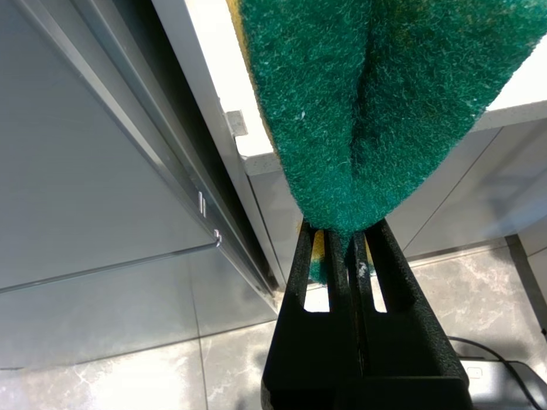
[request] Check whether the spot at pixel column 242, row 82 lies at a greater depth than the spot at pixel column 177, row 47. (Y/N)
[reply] Y
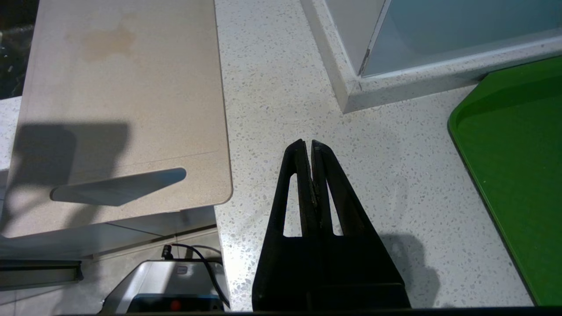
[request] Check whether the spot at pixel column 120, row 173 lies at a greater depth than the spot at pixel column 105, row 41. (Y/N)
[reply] N
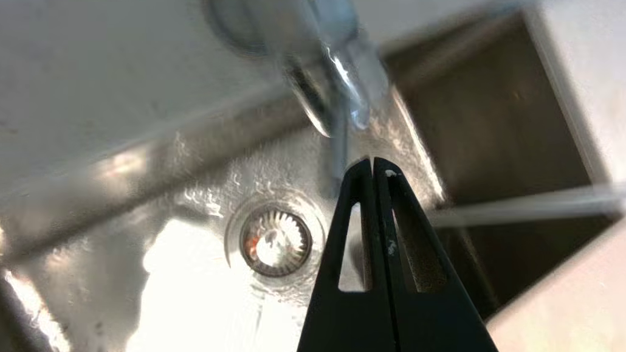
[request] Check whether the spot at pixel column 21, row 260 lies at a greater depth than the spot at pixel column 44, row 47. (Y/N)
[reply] Y
